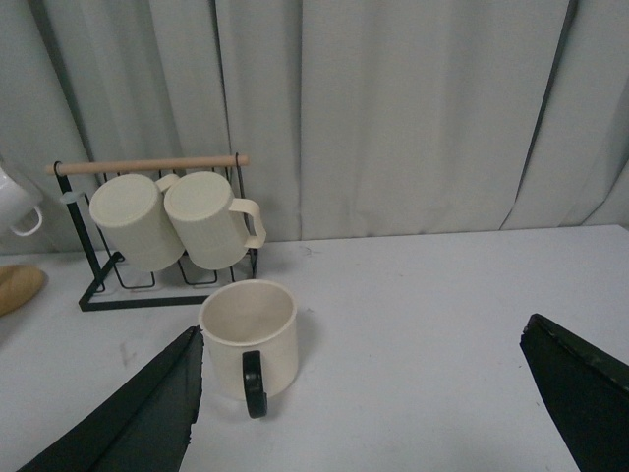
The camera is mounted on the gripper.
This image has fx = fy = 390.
Actual length of the cup at [248, 317], please. [centimetres] ~11.8 cm
What distance is the mug rack at [230, 162] from the camera at (centimetres)? ~48.6 cm
Find the true width of the cup at [248, 317]. [centimetres] ~8.1 cm
